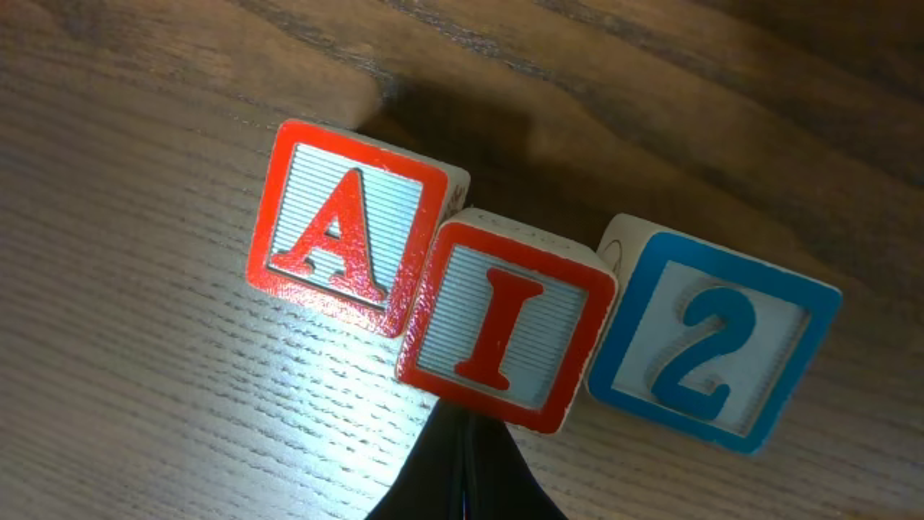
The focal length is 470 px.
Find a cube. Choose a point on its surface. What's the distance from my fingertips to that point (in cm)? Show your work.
Where the fingertips would meet: pixel (456, 429), depth ≈ 9.5 cm
Cube: pixel (724, 318), depth ≈ 7.1 cm
Ahead = object depth - fingertip depth = 7.1 - 9.5 = -2.4 cm
Right of the fingertips ≈ 4.1 cm
Down from the fingertips ≈ -2.6 cm
Straight-line distance = sqrt(ahead^2 + right^2 + down^2) = sqrt((-2.4)^2 + 4.1^2 + (-2.6)^2) = 5.4 cm
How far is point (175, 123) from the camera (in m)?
0.11
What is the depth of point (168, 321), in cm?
11.9
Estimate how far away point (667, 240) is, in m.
0.07
